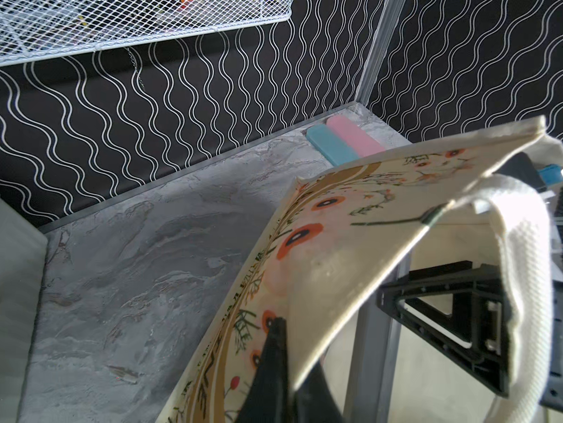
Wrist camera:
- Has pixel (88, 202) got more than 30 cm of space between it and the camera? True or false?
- true
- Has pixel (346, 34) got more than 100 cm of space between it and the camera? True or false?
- false
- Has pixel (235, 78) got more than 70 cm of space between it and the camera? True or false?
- false
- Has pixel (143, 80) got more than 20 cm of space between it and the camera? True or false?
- true
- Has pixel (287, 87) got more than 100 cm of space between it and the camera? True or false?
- false
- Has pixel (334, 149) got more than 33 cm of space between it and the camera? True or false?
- true
